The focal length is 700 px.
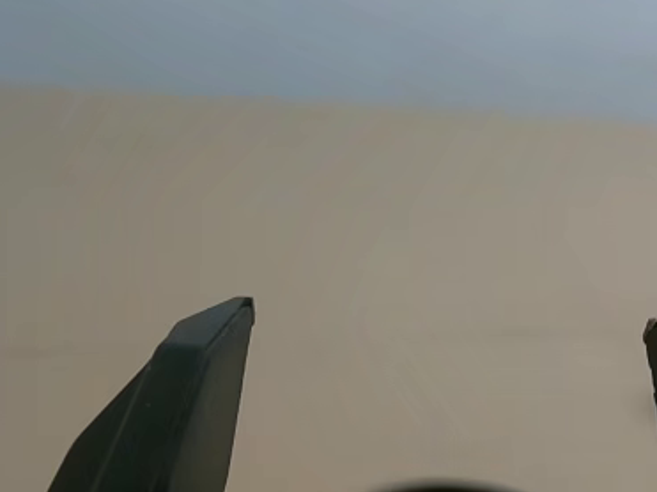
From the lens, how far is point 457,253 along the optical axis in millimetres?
546

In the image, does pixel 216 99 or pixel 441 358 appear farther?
pixel 216 99

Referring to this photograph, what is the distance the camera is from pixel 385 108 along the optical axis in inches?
35.99

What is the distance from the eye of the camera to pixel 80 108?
0.827 m

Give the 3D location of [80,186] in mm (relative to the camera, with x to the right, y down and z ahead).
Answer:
(-212, -50, 624)

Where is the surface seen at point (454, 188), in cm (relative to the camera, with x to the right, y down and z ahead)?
(12.1, -5.5, 67.1)

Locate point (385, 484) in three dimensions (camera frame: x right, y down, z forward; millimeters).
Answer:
(26, 112, 319)

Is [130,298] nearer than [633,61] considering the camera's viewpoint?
Yes

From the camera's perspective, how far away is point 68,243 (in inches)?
20.65

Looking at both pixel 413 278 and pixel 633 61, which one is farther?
pixel 633 61

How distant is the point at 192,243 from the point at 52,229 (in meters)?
0.106

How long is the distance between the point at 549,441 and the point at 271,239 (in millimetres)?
276

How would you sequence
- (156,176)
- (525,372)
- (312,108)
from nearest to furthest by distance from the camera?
(525,372) < (156,176) < (312,108)

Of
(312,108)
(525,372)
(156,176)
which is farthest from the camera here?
(312,108)

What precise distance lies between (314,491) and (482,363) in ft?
0.480

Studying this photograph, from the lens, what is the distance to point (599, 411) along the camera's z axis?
37.6cm

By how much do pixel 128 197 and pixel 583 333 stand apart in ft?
1.265

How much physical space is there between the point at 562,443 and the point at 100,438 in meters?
0.312

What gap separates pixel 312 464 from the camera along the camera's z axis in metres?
0.329

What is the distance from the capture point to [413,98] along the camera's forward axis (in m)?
1.014

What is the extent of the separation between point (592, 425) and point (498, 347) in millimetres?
82

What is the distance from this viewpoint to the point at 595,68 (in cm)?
104.5

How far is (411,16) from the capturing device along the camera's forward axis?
967 millimetres
